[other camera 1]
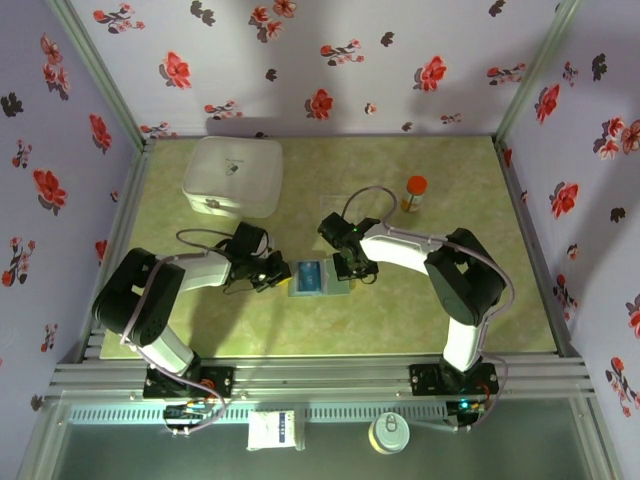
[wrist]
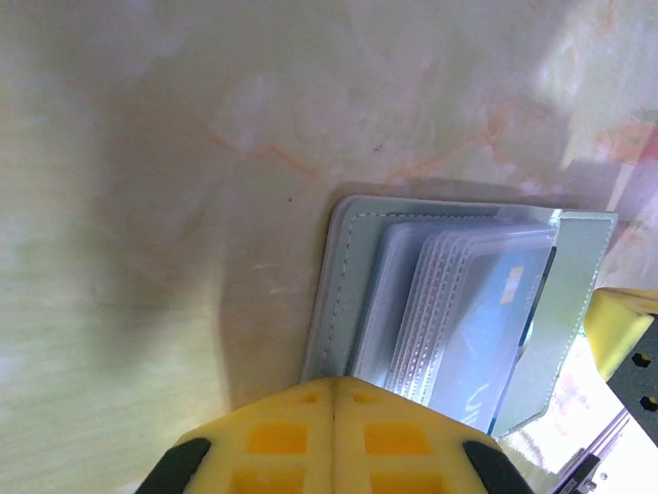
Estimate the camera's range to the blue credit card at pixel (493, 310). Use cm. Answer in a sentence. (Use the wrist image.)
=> The blue credit card at pixel (493, 310) sits about 10.6 centimetres away.
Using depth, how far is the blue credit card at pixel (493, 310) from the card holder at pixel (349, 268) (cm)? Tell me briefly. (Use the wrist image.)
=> Around 4.7 centimetres.
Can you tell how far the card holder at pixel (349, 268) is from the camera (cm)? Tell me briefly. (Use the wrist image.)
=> Approximately 8.4 centimetres.
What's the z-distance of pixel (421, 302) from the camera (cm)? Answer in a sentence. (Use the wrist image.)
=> I'd estimate 9.3 centimetres.
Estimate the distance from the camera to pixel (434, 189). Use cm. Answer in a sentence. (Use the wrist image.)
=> The camera is 9.8 centimetres from pixel (434, 189).
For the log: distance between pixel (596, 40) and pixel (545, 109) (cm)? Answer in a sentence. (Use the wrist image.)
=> My estimate is 3.2 centimetres.
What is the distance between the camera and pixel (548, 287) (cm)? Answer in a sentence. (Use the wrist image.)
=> Its depth is about 14.8 centimetres.
